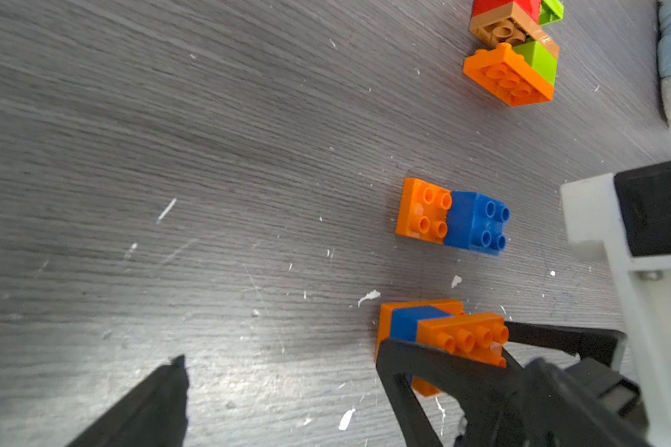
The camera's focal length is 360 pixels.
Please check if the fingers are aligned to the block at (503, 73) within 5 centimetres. no
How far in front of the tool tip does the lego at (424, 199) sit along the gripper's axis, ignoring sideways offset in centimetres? 11.8 centimetres
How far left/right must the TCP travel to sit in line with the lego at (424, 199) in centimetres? right by 4.3 centimetres
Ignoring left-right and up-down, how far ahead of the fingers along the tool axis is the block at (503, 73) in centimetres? 18.2 centimetres
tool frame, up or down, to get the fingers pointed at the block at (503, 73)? up
